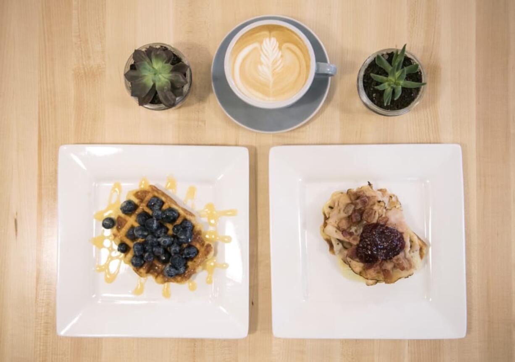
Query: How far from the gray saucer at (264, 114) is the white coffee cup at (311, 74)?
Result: A straight line from the white coffee cup at (311, 74) to the gray saucer at (264, 114) would be 9.0 cm long.
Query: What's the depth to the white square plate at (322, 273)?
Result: Seen from the camera, the white square plate at (322, 273) lies at a depth of 70.0 cm.
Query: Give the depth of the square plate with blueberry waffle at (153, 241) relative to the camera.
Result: The square plate with blueberry waffle at (153, 241) sits 68.4 cm from the camera.
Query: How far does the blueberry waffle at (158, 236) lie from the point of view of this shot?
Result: The range from the camera to the blueberry waffle at (158, 236) is 68.8 cm.
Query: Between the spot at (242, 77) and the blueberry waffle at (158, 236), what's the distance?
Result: The blueberry waffle at (158, 236) lies at a distance from the spot at (242, 77) of about 23.1 cm.
